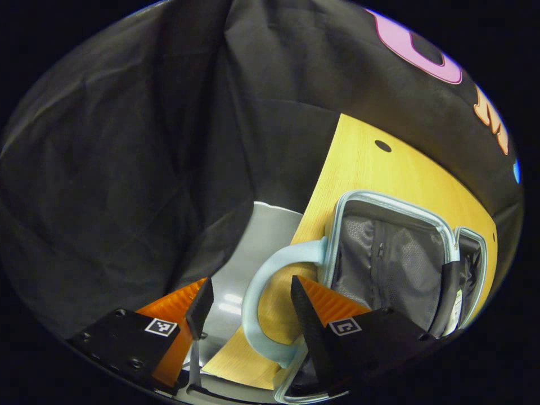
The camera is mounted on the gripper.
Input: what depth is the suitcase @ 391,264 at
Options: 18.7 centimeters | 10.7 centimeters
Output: 18.7 centimeters
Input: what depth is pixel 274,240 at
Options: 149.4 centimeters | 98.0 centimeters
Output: 98.0 centimeters
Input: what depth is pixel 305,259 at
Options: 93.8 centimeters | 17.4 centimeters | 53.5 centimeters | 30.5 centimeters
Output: 17.4 centimeters
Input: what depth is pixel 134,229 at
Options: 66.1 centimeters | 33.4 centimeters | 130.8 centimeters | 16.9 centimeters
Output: 33.4 centimeters
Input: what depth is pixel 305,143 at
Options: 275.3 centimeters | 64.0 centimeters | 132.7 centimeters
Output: 64.0 centimeters
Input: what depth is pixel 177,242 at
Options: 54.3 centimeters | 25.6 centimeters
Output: 54.3 centimeters
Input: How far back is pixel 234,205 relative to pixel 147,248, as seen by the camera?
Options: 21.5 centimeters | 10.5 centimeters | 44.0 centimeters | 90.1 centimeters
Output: 44.0 centimeters
